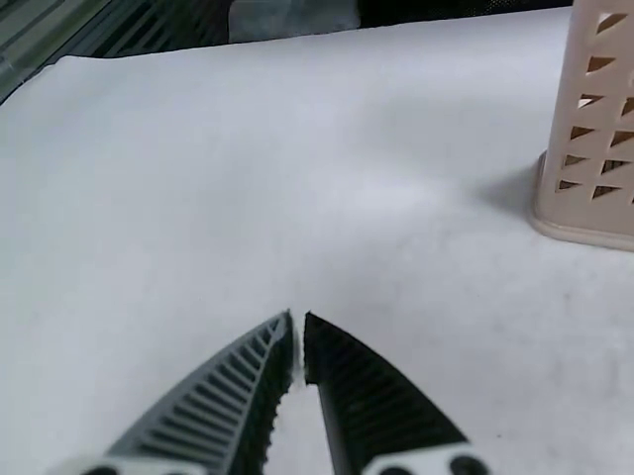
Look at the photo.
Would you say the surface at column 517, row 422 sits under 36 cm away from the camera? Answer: Yes.
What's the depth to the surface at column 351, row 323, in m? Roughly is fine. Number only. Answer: 0.20
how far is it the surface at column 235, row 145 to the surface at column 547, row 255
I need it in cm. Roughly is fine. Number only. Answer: 20
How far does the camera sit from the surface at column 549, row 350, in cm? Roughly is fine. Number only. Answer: 18
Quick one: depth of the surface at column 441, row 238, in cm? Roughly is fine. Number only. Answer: 22
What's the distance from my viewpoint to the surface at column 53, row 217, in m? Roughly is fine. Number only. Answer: 0.29
